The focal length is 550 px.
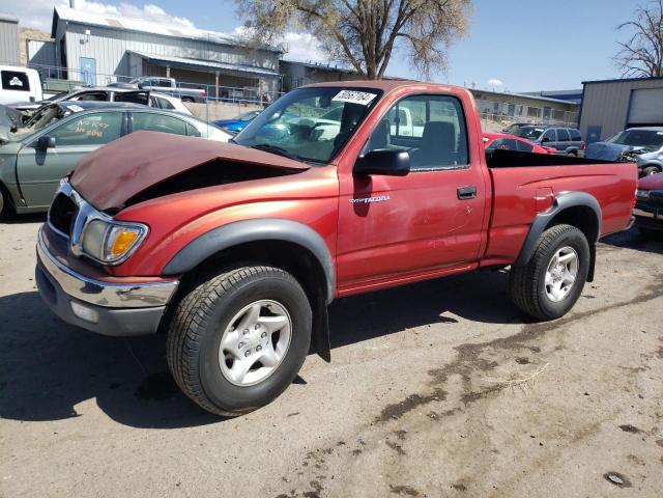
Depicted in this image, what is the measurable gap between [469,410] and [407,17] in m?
34.8

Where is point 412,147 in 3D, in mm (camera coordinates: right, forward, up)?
(572, 3861, 711)

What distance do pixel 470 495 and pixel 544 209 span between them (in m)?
2.56

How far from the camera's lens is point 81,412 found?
3.14 meters

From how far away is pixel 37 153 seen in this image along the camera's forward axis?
706 centimetres

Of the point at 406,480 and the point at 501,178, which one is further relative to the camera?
the point at 501,178

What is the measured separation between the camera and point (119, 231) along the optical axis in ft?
8.89

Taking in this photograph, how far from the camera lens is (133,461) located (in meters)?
2.73

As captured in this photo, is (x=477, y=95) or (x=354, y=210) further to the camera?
(x=477, y=95)

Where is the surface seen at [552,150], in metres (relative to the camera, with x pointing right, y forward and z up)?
(7.57, 18.78, 3.35)

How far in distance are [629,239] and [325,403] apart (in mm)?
7413

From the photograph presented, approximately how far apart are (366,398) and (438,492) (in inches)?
34.5

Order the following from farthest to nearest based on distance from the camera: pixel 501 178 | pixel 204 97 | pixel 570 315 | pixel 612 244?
pixel 204 97, pixel 612 244, pixel 570 315, pixel 501 178

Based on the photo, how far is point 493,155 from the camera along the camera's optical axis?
19.5 ft

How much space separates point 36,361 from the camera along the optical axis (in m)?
3.66

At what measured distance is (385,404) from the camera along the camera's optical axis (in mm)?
3367

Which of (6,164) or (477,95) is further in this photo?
(477,95)

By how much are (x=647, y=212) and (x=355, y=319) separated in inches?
223

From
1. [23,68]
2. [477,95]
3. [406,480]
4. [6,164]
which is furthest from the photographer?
[477,95]

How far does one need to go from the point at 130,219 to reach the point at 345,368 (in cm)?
181

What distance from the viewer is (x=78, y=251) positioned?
9.51ft

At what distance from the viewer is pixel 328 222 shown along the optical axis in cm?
327

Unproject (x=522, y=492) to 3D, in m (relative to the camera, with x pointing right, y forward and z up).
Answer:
(0.92, 2.65, -1.17)
